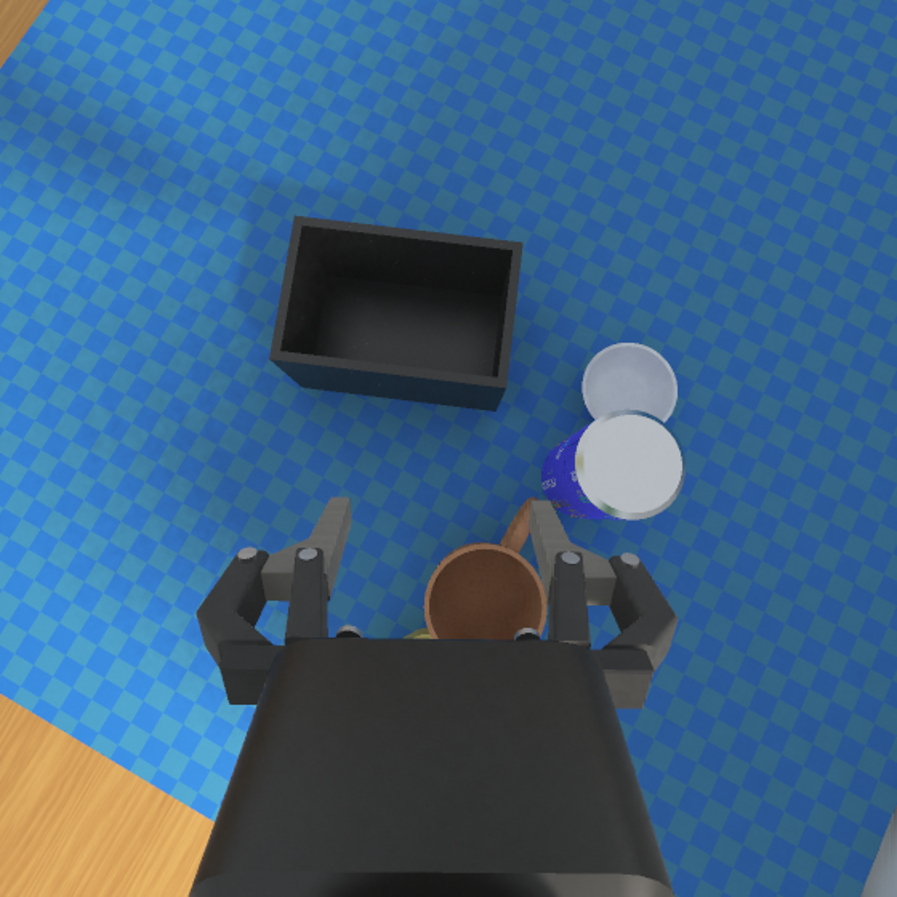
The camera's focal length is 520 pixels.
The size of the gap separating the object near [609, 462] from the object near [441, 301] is 5.5 cm.
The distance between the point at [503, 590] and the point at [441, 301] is 24.4 cm.
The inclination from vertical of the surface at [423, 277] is 0°.
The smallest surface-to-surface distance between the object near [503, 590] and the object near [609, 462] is 1.3 cm.
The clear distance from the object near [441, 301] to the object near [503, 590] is 7.6 cm.
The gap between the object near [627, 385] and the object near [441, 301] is 6.4 cm.
